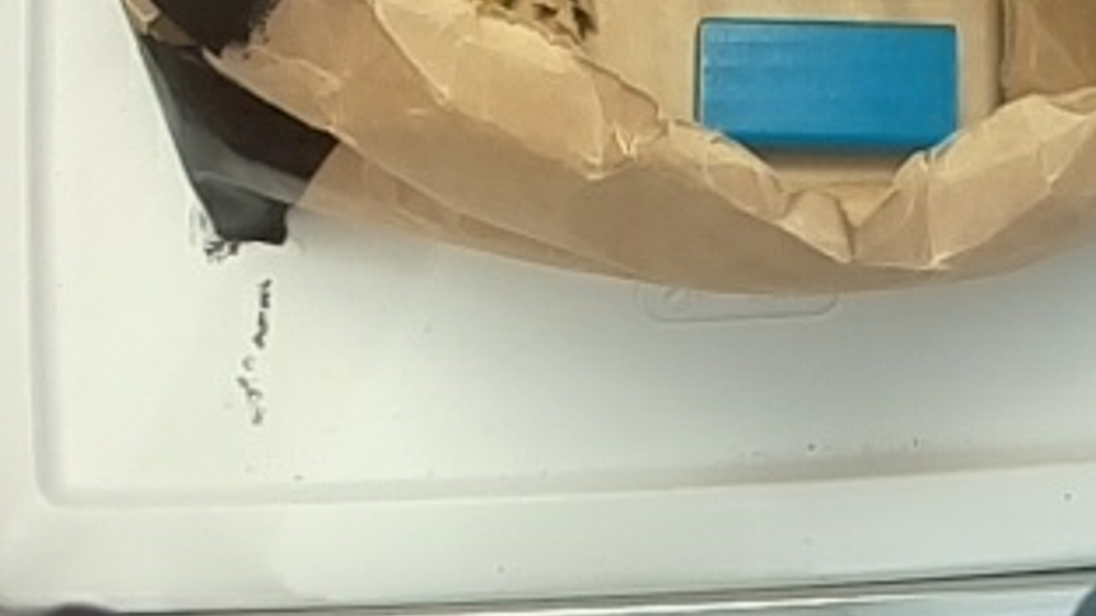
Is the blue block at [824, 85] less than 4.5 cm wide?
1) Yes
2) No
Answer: 1
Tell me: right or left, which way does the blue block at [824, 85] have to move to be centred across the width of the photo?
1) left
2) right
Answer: 1
